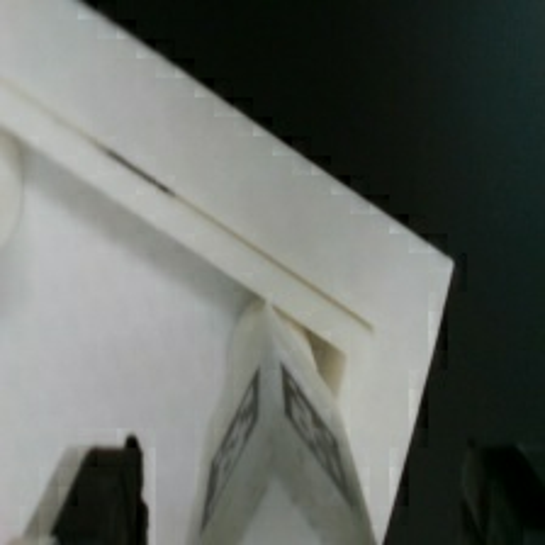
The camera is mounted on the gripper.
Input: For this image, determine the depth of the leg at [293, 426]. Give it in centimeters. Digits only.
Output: 7.8
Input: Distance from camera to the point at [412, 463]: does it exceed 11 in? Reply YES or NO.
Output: NO
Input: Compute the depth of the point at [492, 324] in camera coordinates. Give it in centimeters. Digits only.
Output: 15.6
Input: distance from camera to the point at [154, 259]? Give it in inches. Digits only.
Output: 5.7
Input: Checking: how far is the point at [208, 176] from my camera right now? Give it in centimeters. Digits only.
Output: 11.8
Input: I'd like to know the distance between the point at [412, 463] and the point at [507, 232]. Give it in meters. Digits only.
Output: 0.064
